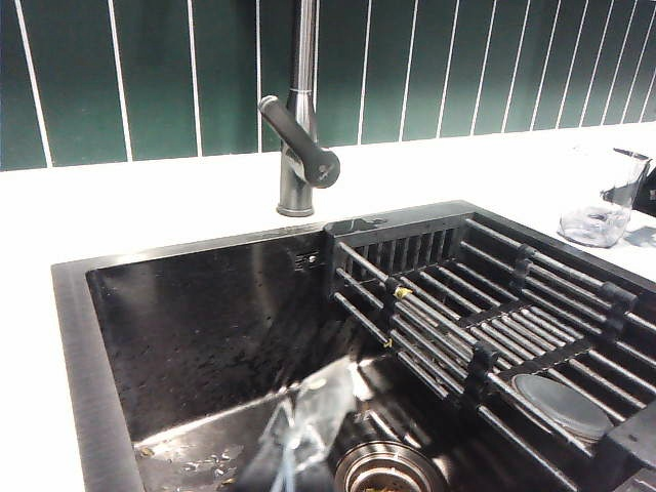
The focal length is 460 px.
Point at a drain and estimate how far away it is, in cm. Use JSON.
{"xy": [379, 465], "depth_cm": 49.0}
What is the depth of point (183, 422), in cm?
51.0
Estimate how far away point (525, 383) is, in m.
0.379
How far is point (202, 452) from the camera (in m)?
0.487
